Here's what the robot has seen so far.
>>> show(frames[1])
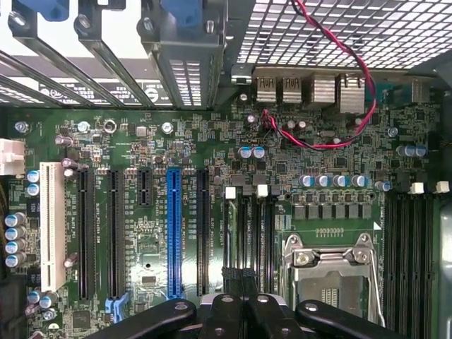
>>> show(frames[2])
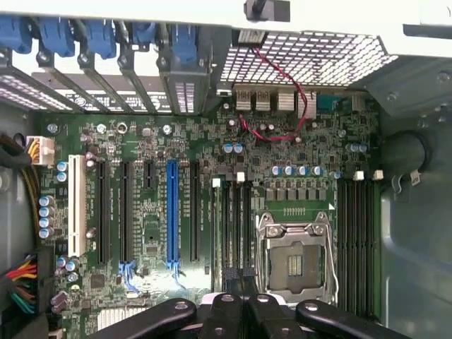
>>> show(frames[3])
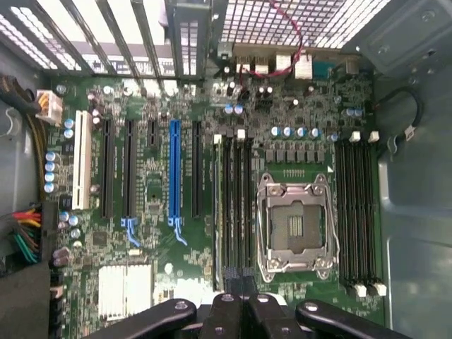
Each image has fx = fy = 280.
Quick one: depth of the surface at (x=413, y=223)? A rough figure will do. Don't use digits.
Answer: Ten inches
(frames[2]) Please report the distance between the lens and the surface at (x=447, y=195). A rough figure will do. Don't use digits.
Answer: Eight inches
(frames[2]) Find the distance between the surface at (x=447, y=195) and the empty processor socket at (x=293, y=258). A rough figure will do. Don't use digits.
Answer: Five inches
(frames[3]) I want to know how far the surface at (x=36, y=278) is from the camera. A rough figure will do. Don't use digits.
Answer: Eight inches
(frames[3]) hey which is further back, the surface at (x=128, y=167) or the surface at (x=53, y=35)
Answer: The surface at (x=128, y=167)
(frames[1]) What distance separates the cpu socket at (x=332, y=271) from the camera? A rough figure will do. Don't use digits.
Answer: Eight inches
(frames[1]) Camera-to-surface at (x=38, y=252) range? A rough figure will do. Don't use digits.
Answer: Eight inches
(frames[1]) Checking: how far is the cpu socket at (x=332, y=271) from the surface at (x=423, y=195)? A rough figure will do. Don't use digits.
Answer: Three inches
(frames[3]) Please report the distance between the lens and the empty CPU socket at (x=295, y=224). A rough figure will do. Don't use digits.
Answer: Eleven inches
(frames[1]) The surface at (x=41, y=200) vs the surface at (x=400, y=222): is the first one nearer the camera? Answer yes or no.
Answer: Yes
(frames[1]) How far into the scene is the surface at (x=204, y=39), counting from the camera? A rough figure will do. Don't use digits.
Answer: Four inches
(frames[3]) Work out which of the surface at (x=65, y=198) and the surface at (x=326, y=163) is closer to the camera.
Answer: The surface at (x=65, y=198)
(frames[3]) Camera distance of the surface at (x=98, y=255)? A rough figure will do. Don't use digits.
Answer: Ten inches
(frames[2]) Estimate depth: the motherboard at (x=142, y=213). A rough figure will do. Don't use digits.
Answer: Ten inches
